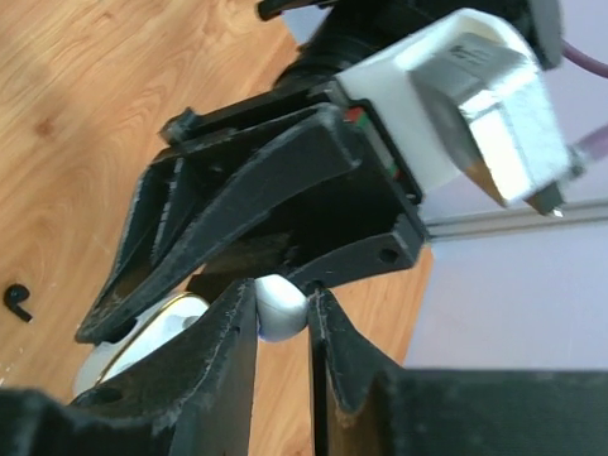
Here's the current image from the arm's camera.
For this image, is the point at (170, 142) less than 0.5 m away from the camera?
Yes.
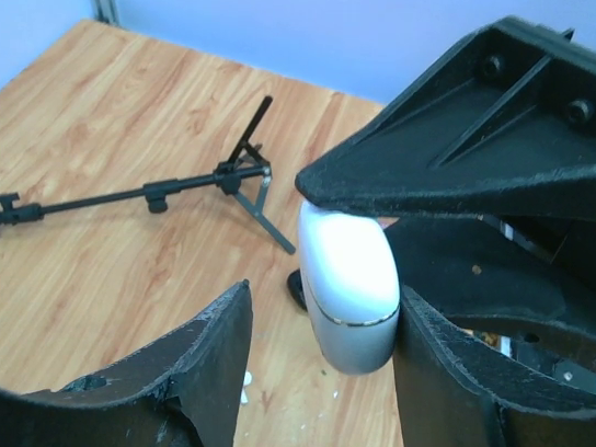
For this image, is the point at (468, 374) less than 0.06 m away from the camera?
No.
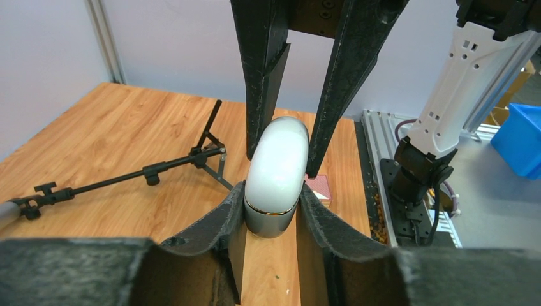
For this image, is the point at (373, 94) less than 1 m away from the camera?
Yes.
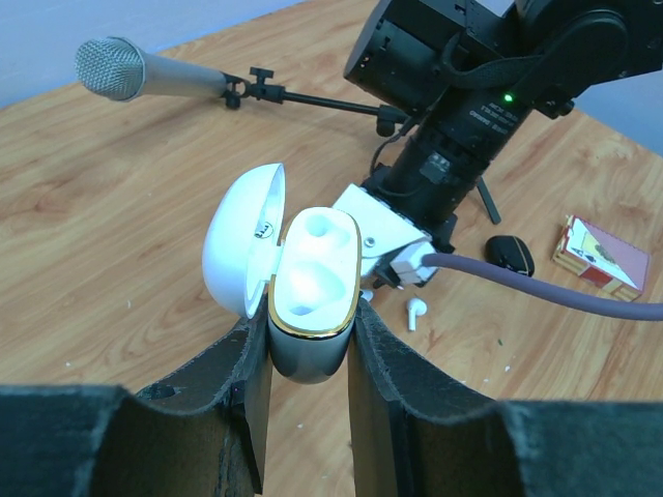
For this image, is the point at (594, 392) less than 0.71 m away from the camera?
Yes.
